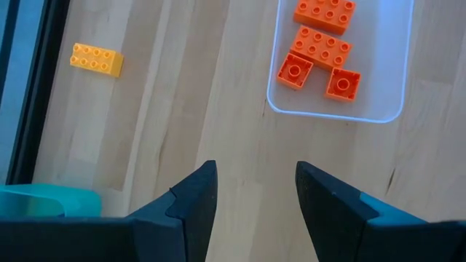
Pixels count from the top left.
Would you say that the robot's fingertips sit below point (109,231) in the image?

no

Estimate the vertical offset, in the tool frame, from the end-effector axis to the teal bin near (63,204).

down: 11.0 centimeters

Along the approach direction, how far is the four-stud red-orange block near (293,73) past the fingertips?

19.5 centimeters

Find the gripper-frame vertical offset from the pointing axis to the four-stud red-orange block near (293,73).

up: 2.7 centimeters

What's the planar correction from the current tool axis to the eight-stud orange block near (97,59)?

left: 19.7 centimeters, then up: 4.2 centimeters

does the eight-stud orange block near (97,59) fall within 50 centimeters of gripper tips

yes

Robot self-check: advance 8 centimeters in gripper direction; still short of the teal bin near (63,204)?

yes

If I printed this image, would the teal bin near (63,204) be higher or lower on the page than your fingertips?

lower

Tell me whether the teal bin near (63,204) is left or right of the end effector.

left

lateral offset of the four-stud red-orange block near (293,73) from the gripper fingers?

right: 6.0 centimeters

